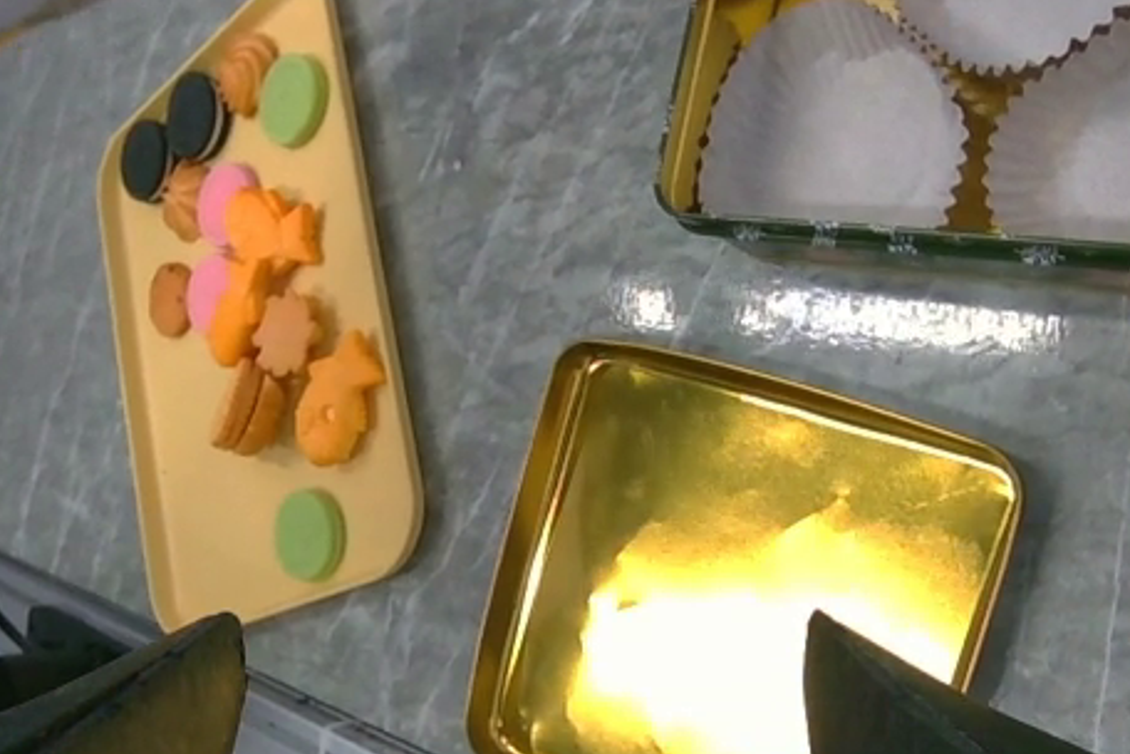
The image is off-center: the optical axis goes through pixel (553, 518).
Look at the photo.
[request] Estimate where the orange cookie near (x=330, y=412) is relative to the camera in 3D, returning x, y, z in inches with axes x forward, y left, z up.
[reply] (17.7, 4.0, 1.9)
